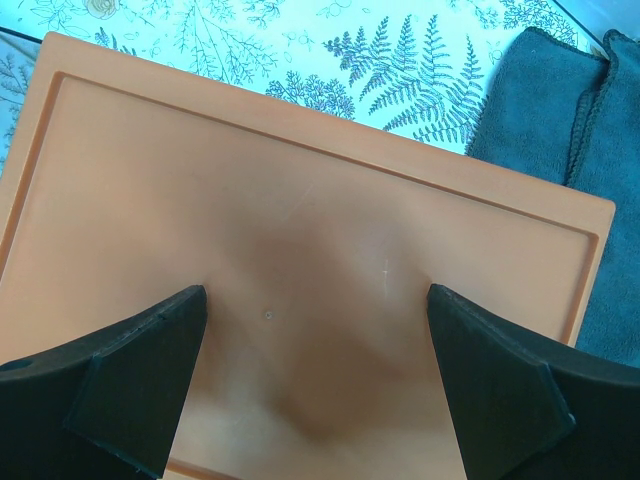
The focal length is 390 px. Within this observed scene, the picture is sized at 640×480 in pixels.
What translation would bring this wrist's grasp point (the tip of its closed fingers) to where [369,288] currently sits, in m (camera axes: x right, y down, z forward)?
(0.020, -0.002, 0.001)

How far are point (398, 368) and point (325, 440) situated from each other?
0.040 m

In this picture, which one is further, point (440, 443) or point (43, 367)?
point (440, 443)

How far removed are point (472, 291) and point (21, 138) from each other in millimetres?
182

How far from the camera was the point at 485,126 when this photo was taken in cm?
29.1

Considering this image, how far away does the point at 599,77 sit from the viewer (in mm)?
288

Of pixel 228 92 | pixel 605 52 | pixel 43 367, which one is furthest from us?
pixel 605 52

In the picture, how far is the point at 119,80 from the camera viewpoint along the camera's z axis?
0.148 meters

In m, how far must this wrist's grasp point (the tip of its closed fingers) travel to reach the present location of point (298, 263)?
0.014

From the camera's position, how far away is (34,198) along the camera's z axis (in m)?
0.150

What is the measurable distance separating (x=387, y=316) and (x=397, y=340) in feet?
0.033

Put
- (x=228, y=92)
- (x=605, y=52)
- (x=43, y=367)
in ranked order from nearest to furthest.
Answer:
1. (x=43, y=367)
2. (x=228, y=92)
3. (x=605, y=52)

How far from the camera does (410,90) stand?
0.296 metres

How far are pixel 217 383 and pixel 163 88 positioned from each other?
115 mm

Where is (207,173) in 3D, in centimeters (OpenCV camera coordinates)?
(-4.3, -2.7, 15.1)

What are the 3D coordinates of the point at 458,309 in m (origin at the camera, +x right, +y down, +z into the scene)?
(0.042, 0.020, 0.118)

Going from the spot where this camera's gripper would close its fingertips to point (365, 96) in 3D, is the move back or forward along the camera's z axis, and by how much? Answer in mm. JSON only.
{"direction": "forward", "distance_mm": 147}

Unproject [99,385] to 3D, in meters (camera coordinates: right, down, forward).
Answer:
(-0.044, 0.028, 0.078)

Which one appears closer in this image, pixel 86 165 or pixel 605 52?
pixel 86 165

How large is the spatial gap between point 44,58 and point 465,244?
17.6cm

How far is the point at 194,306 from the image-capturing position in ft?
0.434

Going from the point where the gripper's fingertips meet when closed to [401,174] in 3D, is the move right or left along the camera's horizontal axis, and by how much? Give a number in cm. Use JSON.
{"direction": "right", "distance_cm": 3.2}

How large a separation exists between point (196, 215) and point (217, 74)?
0.190 meters

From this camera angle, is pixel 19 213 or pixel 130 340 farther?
pixel 19 213

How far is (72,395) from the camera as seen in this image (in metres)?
0.069

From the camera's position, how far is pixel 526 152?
288mm

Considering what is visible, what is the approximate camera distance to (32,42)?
29.7 cm
